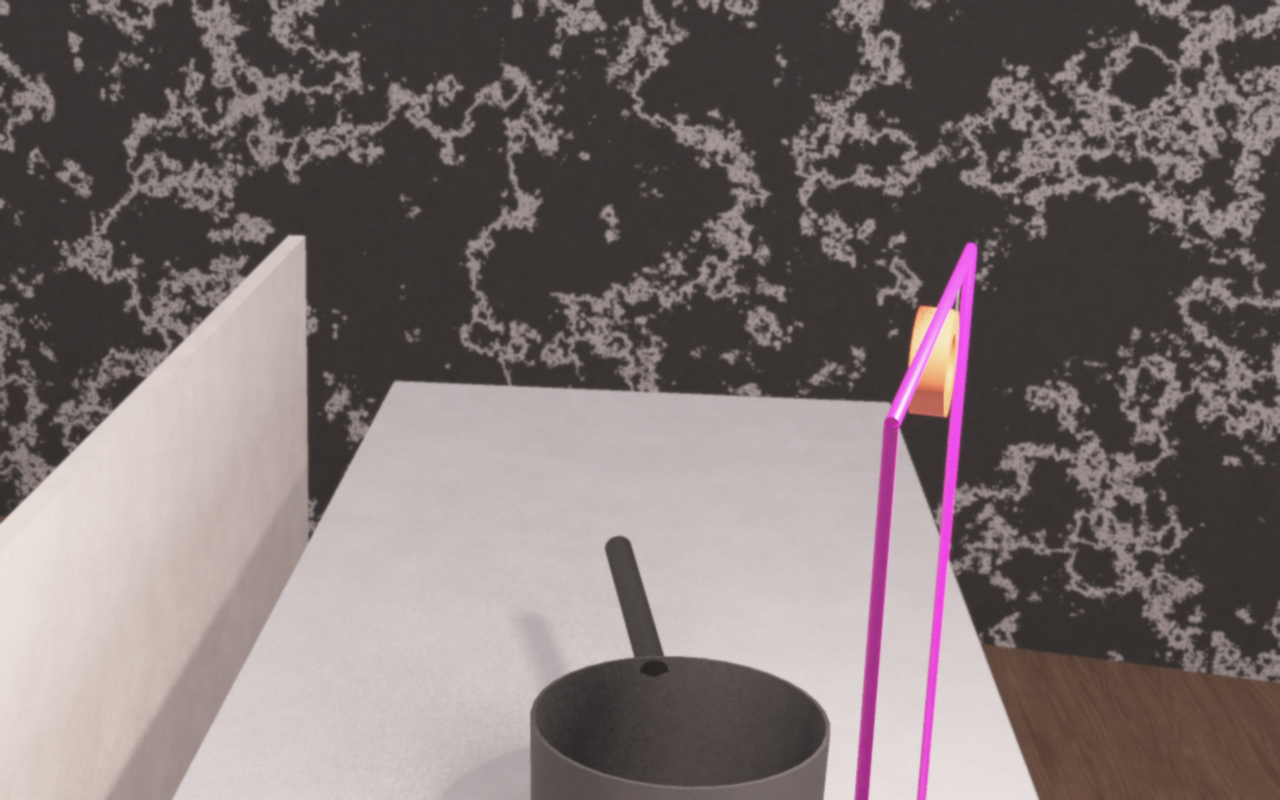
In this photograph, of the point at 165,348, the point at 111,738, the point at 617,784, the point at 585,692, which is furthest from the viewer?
the point at 165,348

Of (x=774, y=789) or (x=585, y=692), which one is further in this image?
(x=585, y=692)

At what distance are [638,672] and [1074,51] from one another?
2.51 metres

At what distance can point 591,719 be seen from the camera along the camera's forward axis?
1.35 metres

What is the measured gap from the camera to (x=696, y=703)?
1367mm

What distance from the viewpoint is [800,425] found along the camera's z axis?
231.5cm

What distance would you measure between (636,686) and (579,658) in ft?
0.90

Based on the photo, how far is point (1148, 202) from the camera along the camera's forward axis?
3.61 meters

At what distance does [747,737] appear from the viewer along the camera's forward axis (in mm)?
1358

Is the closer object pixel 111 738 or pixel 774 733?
pixel 774 733

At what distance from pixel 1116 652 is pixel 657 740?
2678mm

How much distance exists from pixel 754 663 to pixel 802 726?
1.052ft

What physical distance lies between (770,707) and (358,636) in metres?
0.46

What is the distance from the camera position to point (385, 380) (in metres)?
4.09

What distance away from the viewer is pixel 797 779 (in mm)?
1204

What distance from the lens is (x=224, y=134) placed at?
4029 mm

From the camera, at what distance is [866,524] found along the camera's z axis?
1.98 m

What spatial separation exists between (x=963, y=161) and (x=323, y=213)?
1341 millimetres

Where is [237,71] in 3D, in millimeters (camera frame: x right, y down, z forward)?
(-842, -688, 3984)

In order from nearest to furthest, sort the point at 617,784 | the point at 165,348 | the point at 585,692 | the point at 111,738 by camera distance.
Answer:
the point at 617,784 < the point at 585,692 < the point at 111,738 < the point at 165,348

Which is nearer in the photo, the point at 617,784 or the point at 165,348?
the point at 617,784

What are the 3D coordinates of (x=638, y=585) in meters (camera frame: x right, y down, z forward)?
(-0.001, 0.141, 1.444)

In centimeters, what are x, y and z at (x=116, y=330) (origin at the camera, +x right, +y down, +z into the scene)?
(-115.9, -15.4, 421.5)
